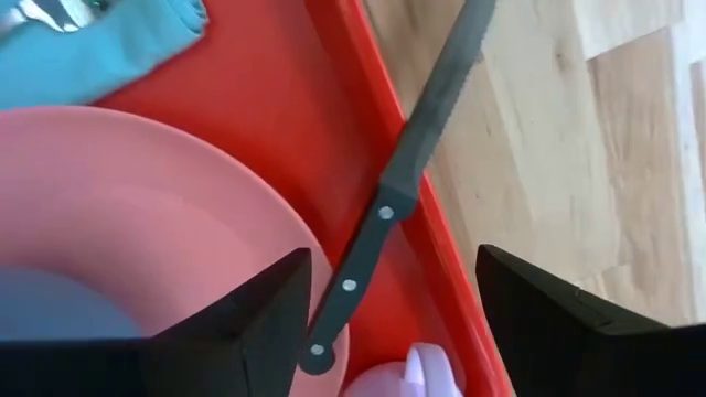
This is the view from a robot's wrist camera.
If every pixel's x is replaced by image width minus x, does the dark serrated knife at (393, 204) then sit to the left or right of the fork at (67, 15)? left
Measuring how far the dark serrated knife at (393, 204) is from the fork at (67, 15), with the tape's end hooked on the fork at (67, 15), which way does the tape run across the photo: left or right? right
